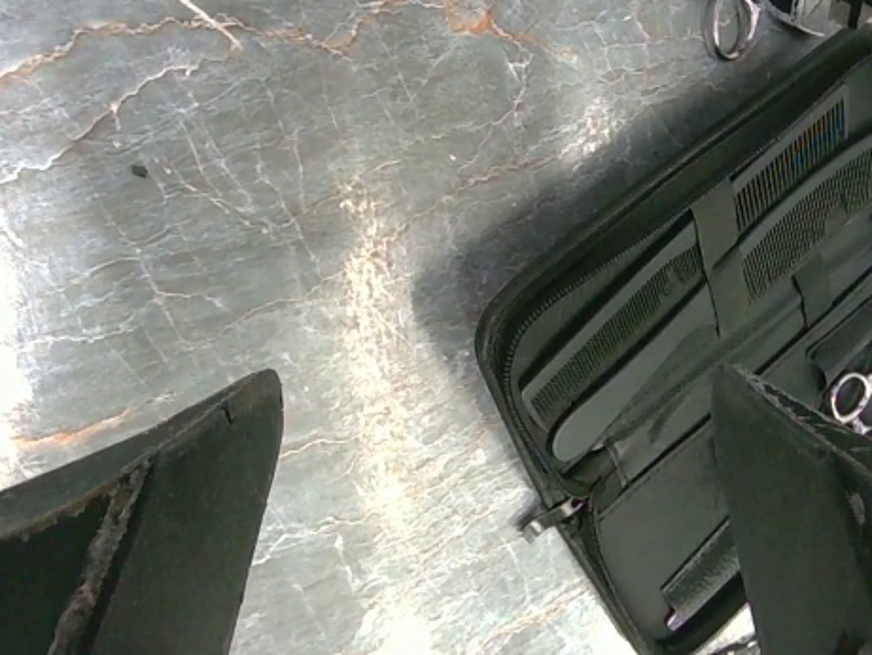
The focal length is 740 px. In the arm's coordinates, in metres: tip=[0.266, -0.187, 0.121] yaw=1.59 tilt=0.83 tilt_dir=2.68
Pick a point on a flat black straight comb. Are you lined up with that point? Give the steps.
Flat black straight comb: at (617, 334)
Going straight down, the gripper lands at: (348, 300)
Gap right in the picture ≈ 0.094 m
Gap up in the picture ≈ -0.018 m
Picture right, in the arm's axes = (cos(yaw), sin(yaw)) = (cos(1.59), sin(1.59)) = (-0.019, 1.000)
Picture up, in the arm's axes = (-sin(yaw), cos(yaw)) = (-1.000, -0.019)
Move = gap right × picture right + gap up × picture up = 0.094 × (-0.019, 1.000) + (-0.018) × (-1.000, -0.019) = (0.016, 0.094) m
Target = tip + move = (0.266, -0.187) + (0.016, 0.094) = (0.282, -0.093) m
Distance to move = √(0.016² + 0.094²) = 0.095 m
Lined up (within 0.02 m)? 0.095 ≥ 0.02, so no
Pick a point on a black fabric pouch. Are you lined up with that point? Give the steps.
Black fabric pouch: at (636, 540)
Going straight down, the gripper lands at: (348, 300)
Gap right in the picture ≈ 0.121 m
Gap up in the picture ≈ -0.115 m
Picture right, in the arm's axes = (cos(yaw), sin(yaw)) = (cos(1.59), sin(1.59)) = (-0.019, 1.000)
Picture up, in the arm's axes = (-sin(yaw), cos(yaw)) = (-1.000, -0.019)
Move = gap right × picture right + gap up × picture up = 0.121 × (-0.019, 1.000) + (-0.115) × (-1.000, -0.019) = (0.113, 0.123) m
Target = tip + move = (0.266, -0.187) + (0.113, 0.123) = (0.379, -0.064) m
Distance to move = √(0.113² + 0.123²) = 0.167 m
Lined up (within 0.02 m)? 0.167 ≥ 0.02, so no
